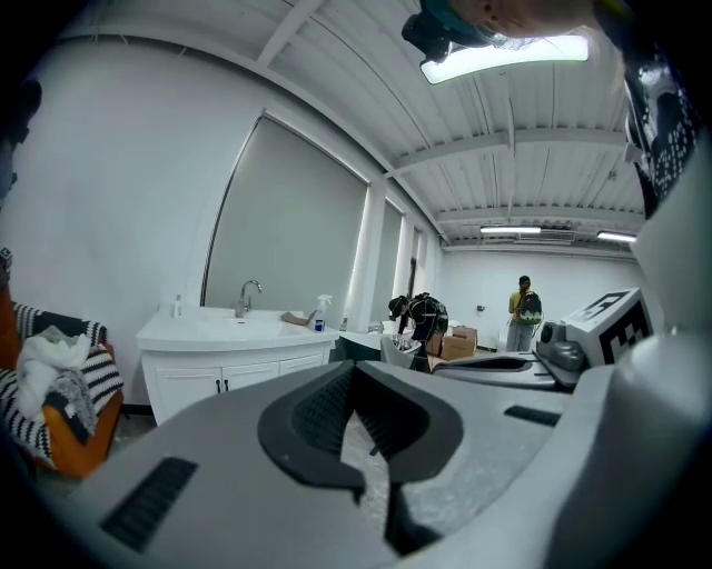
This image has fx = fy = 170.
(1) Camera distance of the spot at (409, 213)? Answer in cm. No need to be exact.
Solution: 317cm
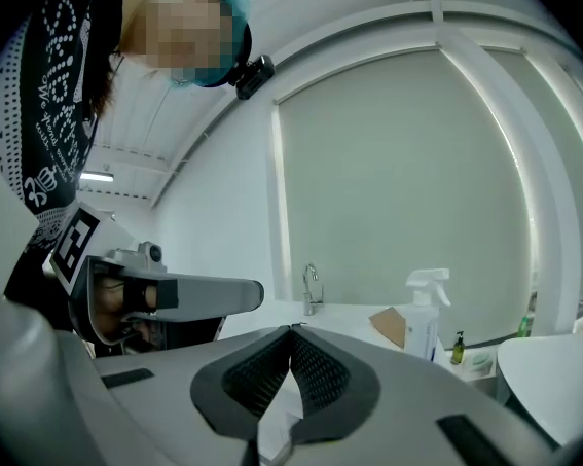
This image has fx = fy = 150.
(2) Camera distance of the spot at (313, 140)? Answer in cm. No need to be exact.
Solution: 113cm
